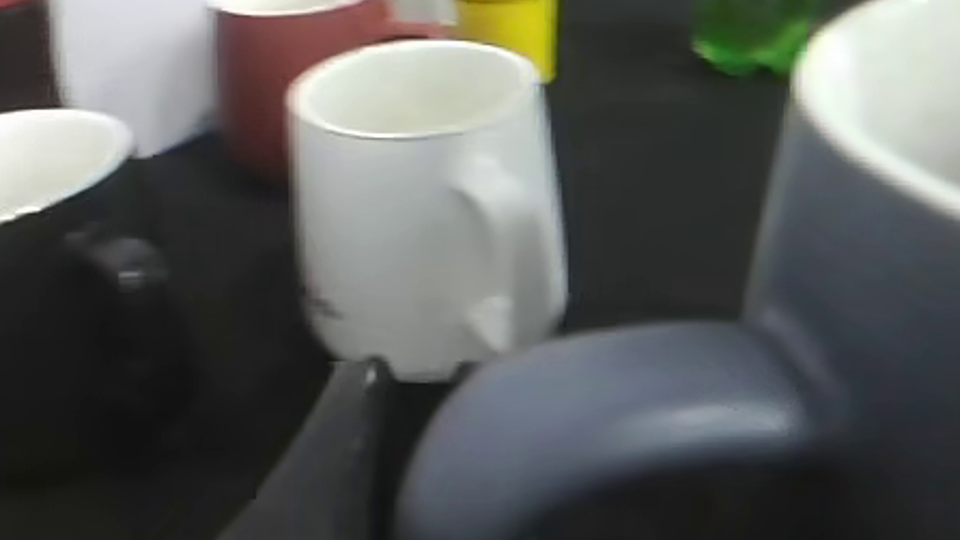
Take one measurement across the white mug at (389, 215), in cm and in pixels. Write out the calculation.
Actual span ≈ 8.6 cm
Endpoints: (296, 226), (559, 195)
Apparent span = √((559 - 296)² + (226 - 195)²) = 265 px
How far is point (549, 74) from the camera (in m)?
0.56
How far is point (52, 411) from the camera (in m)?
0.30
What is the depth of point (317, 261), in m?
0.34
